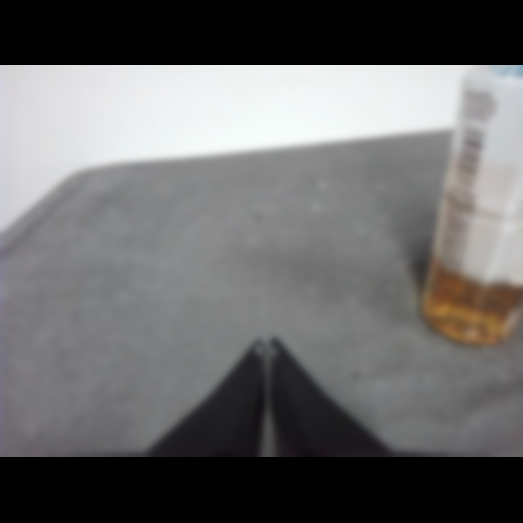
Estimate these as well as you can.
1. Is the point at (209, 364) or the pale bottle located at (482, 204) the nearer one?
The pale bottle located at (482, 204).
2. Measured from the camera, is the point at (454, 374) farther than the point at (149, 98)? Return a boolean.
False
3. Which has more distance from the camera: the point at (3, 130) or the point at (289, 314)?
The point at (3, 130).
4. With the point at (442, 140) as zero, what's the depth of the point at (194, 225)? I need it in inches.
-6.4 in.
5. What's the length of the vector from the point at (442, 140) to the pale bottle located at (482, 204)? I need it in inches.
18.7 in.
